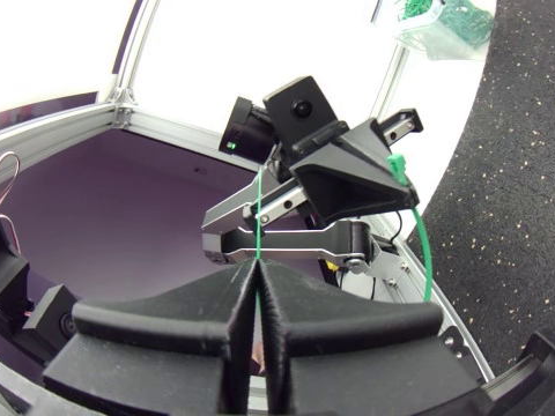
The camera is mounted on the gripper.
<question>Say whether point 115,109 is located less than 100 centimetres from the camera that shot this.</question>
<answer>Yes</answer>
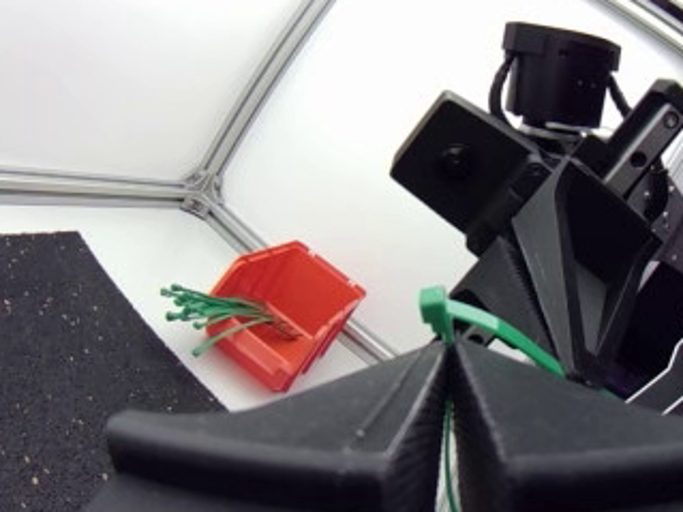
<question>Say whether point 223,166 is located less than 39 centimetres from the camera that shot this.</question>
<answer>No</answer>
